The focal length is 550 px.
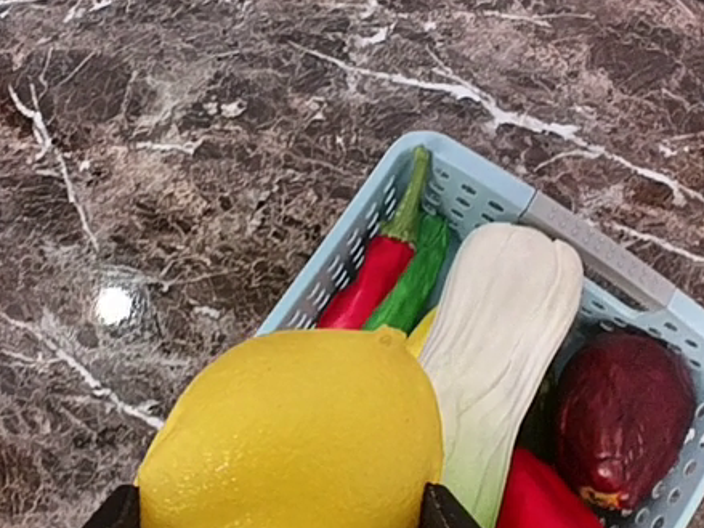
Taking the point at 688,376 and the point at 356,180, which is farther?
the point at 356,180

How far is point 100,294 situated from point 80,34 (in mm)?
208

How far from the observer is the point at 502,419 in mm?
198

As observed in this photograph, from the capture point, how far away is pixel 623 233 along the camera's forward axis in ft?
1.02

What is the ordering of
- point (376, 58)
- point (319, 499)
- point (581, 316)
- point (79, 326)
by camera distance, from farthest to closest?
point (376, 58) → point (79, 326) → point (581, 316) → point (319, 499)

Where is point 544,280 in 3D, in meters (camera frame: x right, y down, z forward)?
(0.079, 0.007, 0.215)

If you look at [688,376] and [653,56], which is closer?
[688,376]

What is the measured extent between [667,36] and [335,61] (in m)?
0.25

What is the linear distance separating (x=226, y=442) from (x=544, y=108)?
310 millimetres

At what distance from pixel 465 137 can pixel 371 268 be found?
124mm

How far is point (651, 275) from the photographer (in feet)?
0.73

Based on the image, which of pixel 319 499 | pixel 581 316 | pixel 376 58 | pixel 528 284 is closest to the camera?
pixel 319 499

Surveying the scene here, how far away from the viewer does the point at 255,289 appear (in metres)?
0.32

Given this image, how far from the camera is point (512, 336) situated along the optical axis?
0.21m

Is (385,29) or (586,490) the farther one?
(385,29)

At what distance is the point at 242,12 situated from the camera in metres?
0.35

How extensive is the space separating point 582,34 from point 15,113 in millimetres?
421

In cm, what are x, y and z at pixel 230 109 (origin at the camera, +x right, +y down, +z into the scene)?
(-7.8, -10.0, 33.9)

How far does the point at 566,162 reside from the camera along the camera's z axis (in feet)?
1.06

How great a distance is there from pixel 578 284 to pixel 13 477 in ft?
1.15

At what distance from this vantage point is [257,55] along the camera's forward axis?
347 mm

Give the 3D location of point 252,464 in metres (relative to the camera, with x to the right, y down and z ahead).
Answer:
(-0.016, 0.033, 0.085)

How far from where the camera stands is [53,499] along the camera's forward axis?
292 mm
